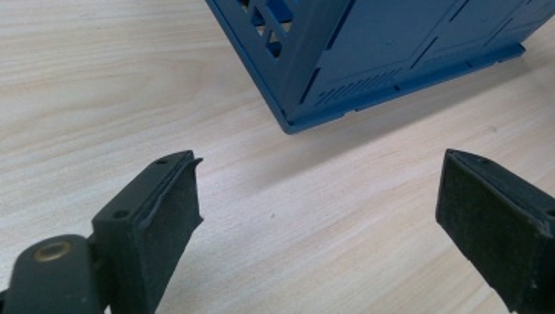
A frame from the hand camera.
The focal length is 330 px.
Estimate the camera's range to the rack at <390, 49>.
157 mm
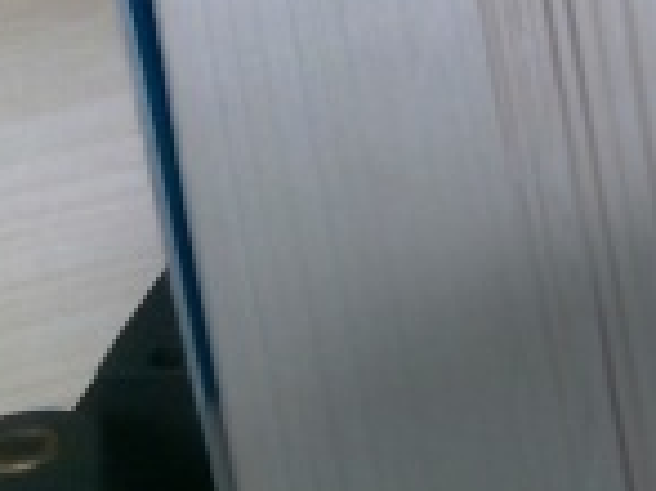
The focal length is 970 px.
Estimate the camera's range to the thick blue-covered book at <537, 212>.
65 mm
